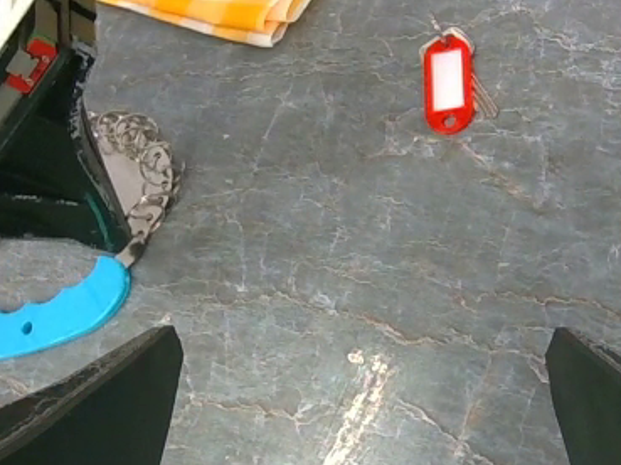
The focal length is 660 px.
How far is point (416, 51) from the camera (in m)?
0.314
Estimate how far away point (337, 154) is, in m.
0.309
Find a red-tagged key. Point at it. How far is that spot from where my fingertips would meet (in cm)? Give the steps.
Where the fingertips would meet: pixel (362, 343), depth ~ 14.9 cm
Red-tagged key: pixel (446, 56), depth ~ 30.3 cm
Forward = object depth - fingertip depth = 30.3 - 14.9 = 15.4 cm
Right of the fingertips ~ 3.7 cm
Down from the fingertips ~ -11.0 cm
Total distance = sqrt(forward**2 + right**2 + down**2) = sqrt(15.4**2 + 3.7**2 + (-11.0)**2) = 19.3 cm
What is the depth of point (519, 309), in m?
0.260
